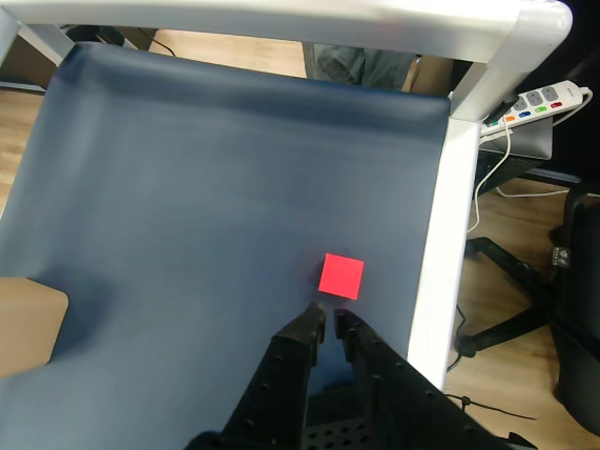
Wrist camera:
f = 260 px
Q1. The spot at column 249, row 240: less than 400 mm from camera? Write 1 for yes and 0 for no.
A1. 1

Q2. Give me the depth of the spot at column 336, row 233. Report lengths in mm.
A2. 209 mm

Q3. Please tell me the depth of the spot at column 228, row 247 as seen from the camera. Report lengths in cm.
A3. 20.9 cm

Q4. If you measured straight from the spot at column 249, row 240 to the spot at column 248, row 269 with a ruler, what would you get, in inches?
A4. 0.9 in

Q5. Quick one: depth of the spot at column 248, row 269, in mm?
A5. 205 mm

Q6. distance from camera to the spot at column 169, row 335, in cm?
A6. 19.7 cm

